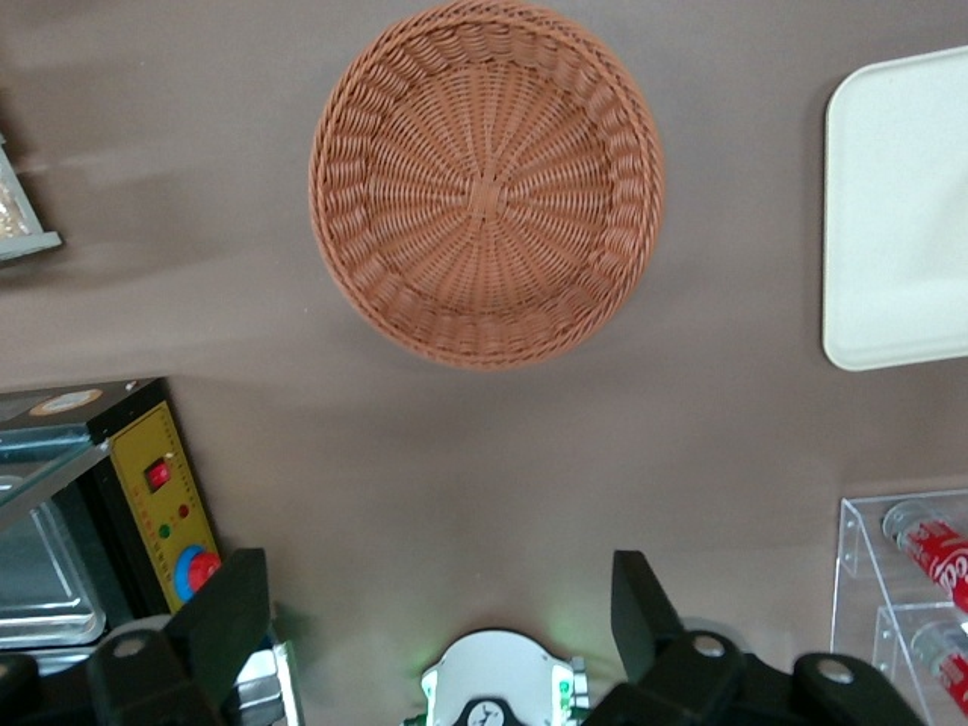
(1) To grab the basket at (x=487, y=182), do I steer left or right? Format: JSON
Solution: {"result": "right"}
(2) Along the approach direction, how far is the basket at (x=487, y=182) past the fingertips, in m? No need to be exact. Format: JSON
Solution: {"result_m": 0.39}
